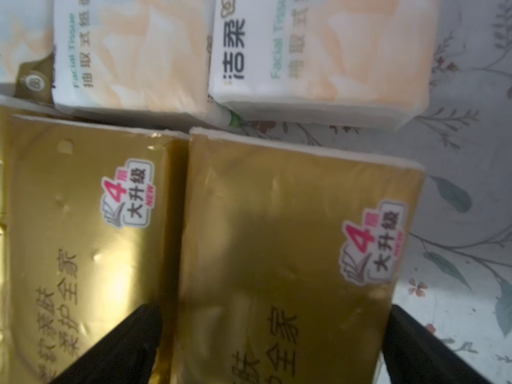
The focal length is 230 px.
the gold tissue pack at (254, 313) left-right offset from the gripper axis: left 5 millimeters
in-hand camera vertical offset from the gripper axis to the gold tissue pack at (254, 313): up 15 millimeters
